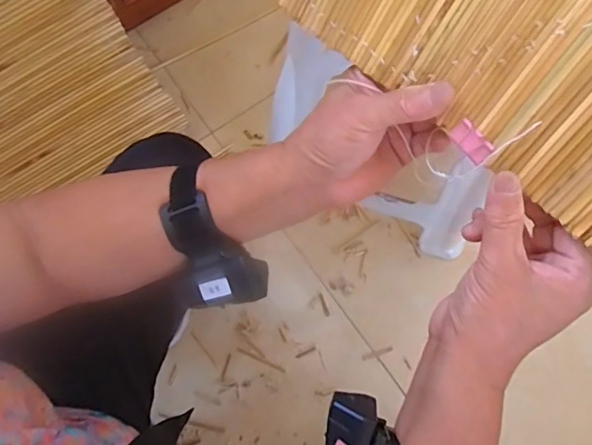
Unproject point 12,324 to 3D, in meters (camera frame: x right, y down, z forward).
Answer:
(-0.211, 0.076, 0.383)

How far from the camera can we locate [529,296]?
0.283 meters

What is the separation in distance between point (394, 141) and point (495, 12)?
0.111 meters

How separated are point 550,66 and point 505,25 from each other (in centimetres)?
3.3

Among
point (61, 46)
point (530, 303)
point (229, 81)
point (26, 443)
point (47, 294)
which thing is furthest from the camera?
point (229, 81)

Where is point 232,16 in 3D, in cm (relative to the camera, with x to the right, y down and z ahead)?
(-12.3, -40.1, 99.8)

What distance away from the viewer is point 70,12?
2.270ft

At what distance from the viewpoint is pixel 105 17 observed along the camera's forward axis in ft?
2.365

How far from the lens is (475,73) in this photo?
0.296 m

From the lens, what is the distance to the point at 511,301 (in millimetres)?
284

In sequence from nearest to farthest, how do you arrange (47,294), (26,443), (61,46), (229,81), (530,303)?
1. (530,303)
2. (26,443)
3. (47,294)
4. (61,46)
5. (229,81)

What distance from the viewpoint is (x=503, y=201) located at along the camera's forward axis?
0.287 m

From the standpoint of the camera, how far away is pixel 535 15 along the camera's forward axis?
0.884 feet

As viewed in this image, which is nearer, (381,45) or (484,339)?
(484,339)

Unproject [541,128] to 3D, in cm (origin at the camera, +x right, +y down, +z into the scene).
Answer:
(13.3, -5.1, 28.0)

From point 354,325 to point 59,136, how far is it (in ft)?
1.801

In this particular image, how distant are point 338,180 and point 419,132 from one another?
6.9 cm

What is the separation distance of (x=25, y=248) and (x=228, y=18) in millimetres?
759

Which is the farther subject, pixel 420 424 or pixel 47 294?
pixel 47 294

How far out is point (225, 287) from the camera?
36.5 centimetres

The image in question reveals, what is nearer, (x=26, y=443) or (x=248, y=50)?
(x=26, y=443)

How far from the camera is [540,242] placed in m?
0.319

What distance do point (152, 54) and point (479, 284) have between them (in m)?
0.847
